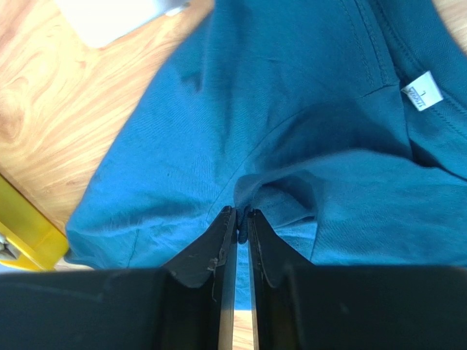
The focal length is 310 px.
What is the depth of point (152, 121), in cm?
23.4
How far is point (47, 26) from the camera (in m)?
0.231
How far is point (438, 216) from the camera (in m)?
0.181
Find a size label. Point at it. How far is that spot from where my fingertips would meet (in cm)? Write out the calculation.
Where the fingertips would meet: at (241, 210), depth ≈ 14.9 cm
Size label: at (422, 91), depth ≈ 14.4 cm
Ahead = object depth - fingertip depth = 14.4 - 14.9 = -0.5 cm
Right of the fingertips ≈ 8.4 cm
Down from the fingertips ≈ -5.5 cm
Straight-line distance = √(ahead² + right² + down²) = √((-0.5)² + 8.4² + (-5.5)²) = 10.1 cm
